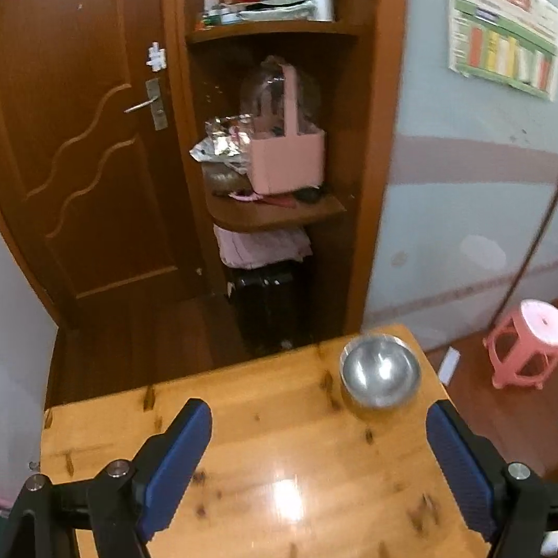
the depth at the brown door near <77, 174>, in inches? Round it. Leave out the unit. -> 33
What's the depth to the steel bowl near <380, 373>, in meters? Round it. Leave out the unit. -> 0.44
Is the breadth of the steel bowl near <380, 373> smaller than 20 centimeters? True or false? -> True.
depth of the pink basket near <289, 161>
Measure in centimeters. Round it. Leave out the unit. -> 68
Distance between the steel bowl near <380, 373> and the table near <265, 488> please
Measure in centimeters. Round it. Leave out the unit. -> 22
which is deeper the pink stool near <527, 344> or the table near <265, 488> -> pink stool
